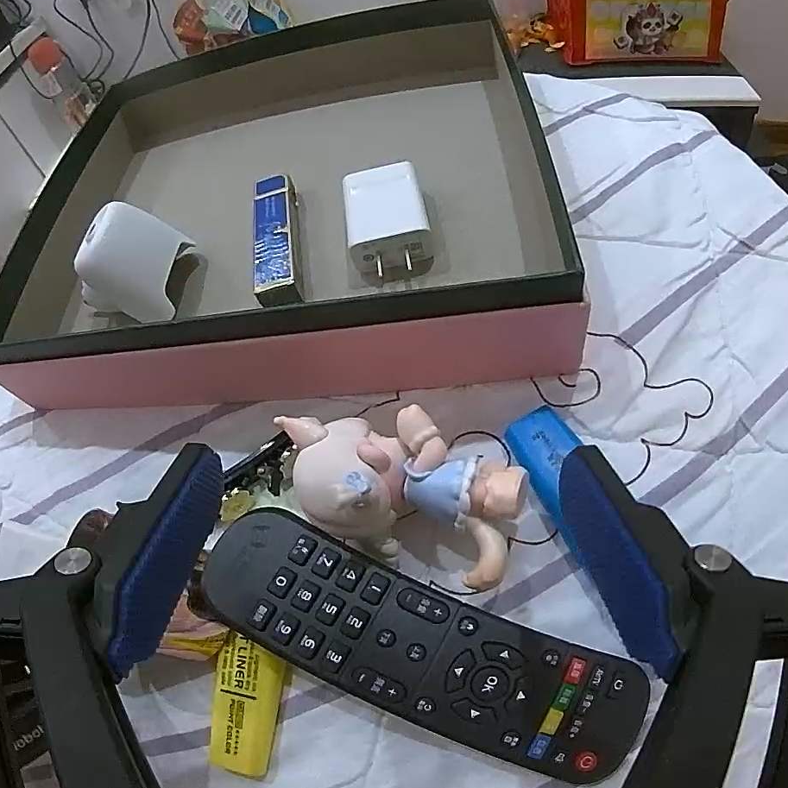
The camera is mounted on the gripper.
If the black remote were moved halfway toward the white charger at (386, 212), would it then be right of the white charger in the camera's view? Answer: yes
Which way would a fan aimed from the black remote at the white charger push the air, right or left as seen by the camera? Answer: left
